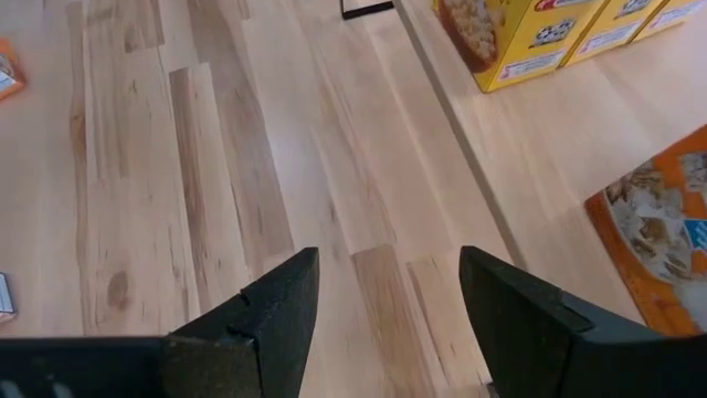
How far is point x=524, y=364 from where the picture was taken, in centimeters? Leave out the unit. 7.2
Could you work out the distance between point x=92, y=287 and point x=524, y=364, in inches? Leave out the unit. 13.9
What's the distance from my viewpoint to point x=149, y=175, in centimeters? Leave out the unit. 34.1
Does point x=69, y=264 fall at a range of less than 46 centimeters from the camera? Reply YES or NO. YES
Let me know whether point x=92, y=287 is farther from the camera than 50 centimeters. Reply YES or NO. NO
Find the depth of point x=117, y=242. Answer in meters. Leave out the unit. 0.317
